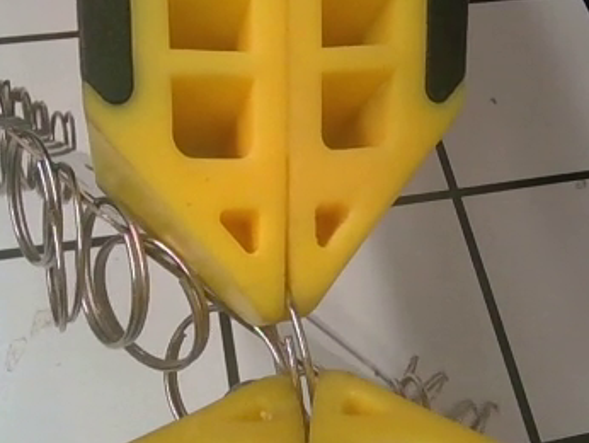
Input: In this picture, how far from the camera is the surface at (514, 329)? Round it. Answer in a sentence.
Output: The range from the camera to the surface at (514, 329) is 0.26 m.
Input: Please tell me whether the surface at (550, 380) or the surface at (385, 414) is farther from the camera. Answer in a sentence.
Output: Depth comparison of the surface at (550, 380) and the surface at (385, 414): the farther is the surface at (550, 380).
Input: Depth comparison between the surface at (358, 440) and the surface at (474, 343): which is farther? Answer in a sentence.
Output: Of the surface at (358, 440) and the surface at (474, 343), the one with the larger depth is the surface at (474, 343).
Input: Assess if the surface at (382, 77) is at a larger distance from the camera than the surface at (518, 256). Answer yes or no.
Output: No
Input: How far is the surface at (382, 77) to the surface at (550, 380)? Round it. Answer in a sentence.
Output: Taking depth into account, the surface at (382, 77) and the surface at (550, 380) are 0.19 m apart.
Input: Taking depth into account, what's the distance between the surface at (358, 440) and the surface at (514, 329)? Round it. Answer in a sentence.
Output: The 3D distance between the surface at (358, 440) and the surface at (514, 329) comes to 0.20 m.
